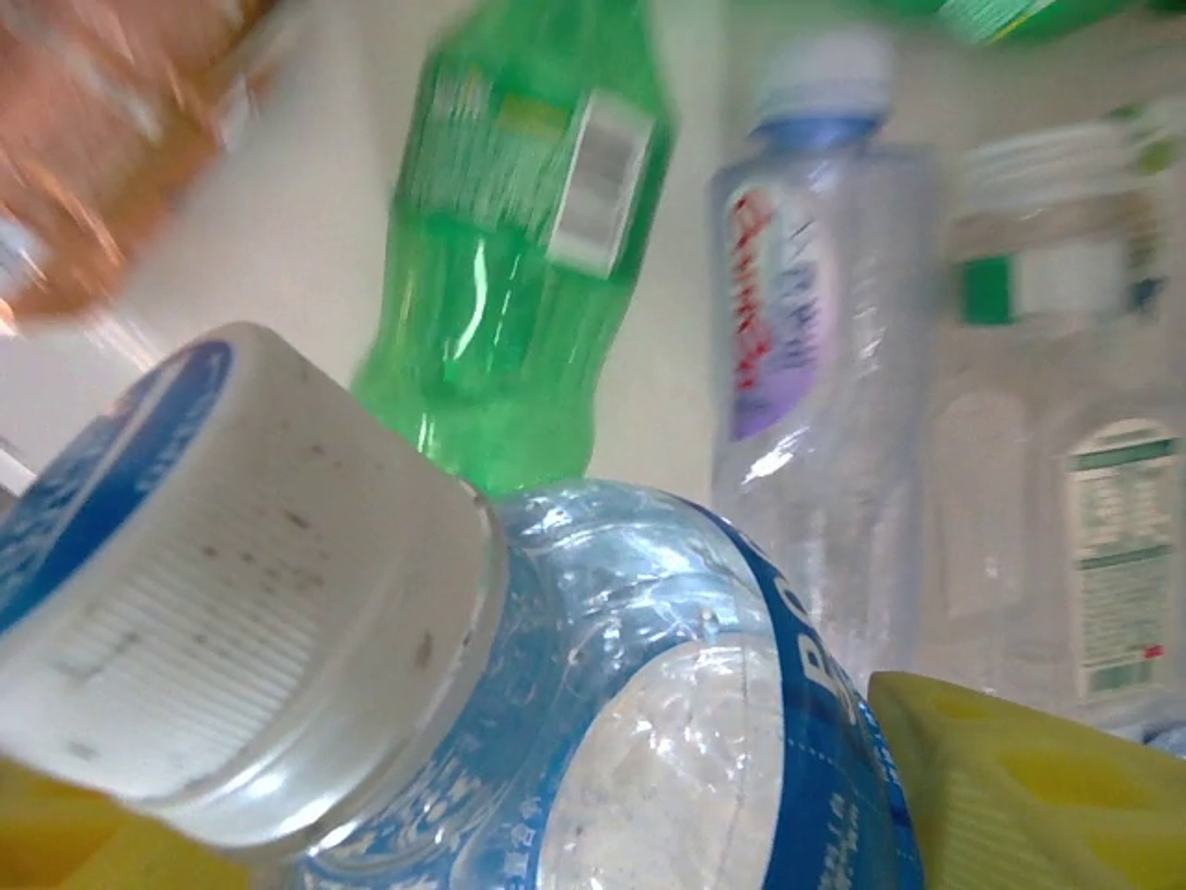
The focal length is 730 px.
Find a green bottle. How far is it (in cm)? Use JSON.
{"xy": [538, 152], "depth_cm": 14.8}
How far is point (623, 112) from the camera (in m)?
0.154
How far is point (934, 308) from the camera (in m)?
0.187
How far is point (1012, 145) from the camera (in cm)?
18.3
